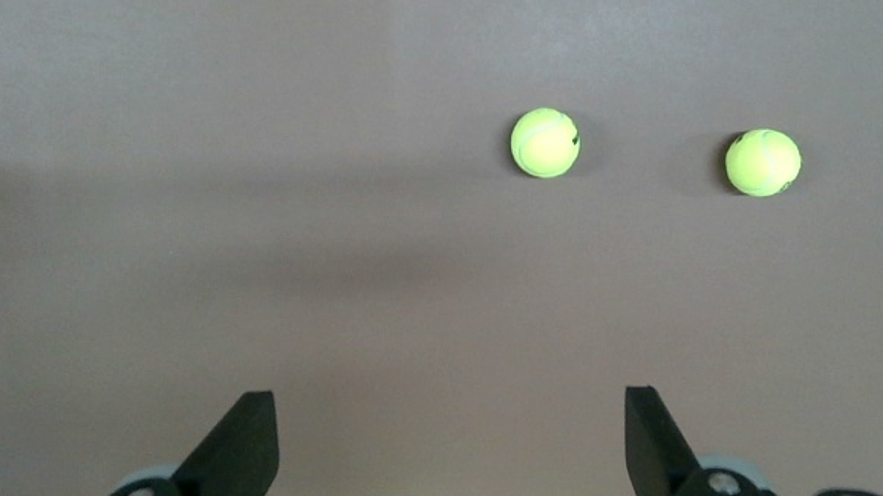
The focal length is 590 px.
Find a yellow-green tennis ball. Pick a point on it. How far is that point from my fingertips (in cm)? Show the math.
Where the fingertips would meet: at (451, 398), depth ≈ 16.4 cm
Yellow-green tennis ball: at (545, 146), depth ≈ 55.5 cm
Ahead = object depth − fingertip depth = 55.5 − 16.4 = 39.1 cm
Right of the fingertips ≈ 6.2 cm
Down from the fingertips ≈ -9.4 cm
Distance = √(ahead² + right² + down²) = √(39.1² + 6.2² + (-9.4)²) = 40.7 cm
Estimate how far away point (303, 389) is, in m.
0.66
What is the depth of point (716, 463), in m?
0.66
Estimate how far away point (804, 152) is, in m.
0.61
